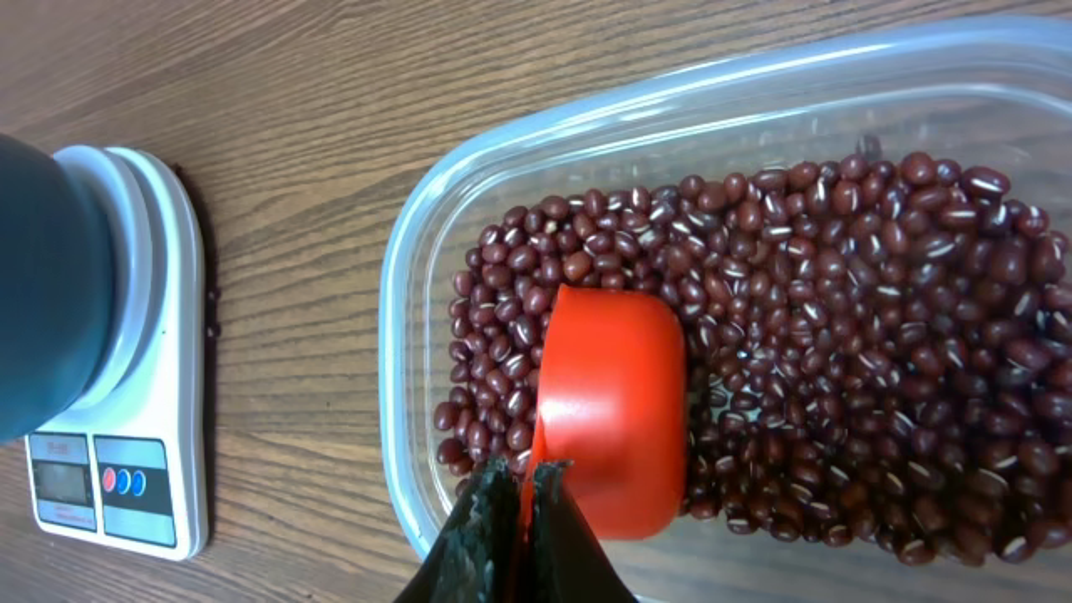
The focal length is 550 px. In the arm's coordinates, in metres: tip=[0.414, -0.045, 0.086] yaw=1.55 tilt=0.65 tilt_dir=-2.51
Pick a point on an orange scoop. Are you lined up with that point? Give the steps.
Orange scoop: pixel (612, 369)
Spot straight below the gripper: (576, 471)
Offset right in the picture ≈ 0.007 m
Offset up in the picture ≈ 0.022 m
Picture right, in the arm's axes = (cos(yaw), sin(yaw)) = (cos(1.55), sin(1.55)) = (0.021, 1.000)
Picture up, in the arm's axes = (-sin(yaw), cos(yaw)) = (-1.000, 0.021)
Move = offset right × picture right + offset up × picture up = 0.007 × (0.021, 1.000) + 0.022 × (-1.000, 0.021) = (-0.022, 0.007) m
Goal = tip + move = (0.414, -0.045) + (-0.022, 0.007) = (0.392, -0.038) m
Distance to move = √((-0.022)² + 0.007²) = 0.023 m
Lined up (within 0.02 m)? 0.023 ≥ 0.02, so no
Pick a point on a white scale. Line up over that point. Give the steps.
White scale: pixel (113, 454)
Spot straight below the gripper: (576, 471)
Offset right in the picture ≈ -0.285 m
Offset up in the picture ≈ -0.034 m (measured parallel to the ground, though from here the point appears above the landing spot)
Picture right, in the arm's axes = (cos(yaw), sin(yaw)) = (cos(1.55), sin(1.55)) = (0.021, 1.000)
Picture up, in the arm's axes = (-sin(yaw), cos(yaw)) = (-1.000, 0.021)
Move = offset right × picture right + offset up × picture up = -0.285 × (0.021, 1.000) + (-0.034) × (-1.000, 0.021) = (0.028, -0.286) m
Goal = tip + move = (0.414, -0.045) + (0.028, -0.286) = (0.442, -0.331) m
Distance to move = √(0.028² + (-0.286)²) = 0.287 m
Lined up before the move (within 0.02 m)? 0.287 ≥ 0.02, so no
